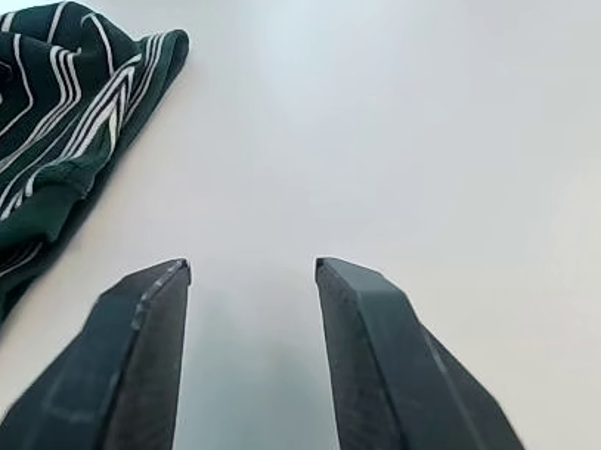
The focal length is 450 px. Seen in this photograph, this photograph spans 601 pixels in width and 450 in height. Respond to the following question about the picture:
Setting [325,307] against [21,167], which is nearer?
[325,307]

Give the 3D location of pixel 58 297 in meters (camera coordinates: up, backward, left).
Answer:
(-0.022, -0.128, 0.074)

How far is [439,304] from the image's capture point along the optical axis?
11.0 centimetres

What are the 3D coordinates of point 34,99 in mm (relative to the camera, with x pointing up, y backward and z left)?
(58, -198, 122)

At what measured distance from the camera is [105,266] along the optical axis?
0.134 m

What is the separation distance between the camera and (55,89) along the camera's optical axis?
7.74 inches

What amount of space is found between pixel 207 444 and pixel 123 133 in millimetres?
130

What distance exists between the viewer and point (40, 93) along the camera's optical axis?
0.648 feet

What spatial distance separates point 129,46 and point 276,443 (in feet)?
0.613

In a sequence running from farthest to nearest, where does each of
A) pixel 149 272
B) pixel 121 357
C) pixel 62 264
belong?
pixel 62 264 > pixel 149 272 > pixel 121 357

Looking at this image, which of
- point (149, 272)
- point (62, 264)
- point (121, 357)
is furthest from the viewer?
point (62, 264)

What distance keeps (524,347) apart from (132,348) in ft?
0.275

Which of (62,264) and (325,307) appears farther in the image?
(62,264)

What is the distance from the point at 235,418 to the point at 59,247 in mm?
90

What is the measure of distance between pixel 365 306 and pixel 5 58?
20.9 centimetres

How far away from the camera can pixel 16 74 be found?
0.646 ft

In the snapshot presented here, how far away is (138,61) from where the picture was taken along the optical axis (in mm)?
198

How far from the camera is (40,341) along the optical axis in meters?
0.119

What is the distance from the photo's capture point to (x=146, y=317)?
6.8cm

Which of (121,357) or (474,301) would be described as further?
(474,301)

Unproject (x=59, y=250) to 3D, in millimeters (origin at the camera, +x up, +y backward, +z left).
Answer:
(-8, -141, 80)

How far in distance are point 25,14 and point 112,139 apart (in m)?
0.092

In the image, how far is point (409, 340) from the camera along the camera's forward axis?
0.066m
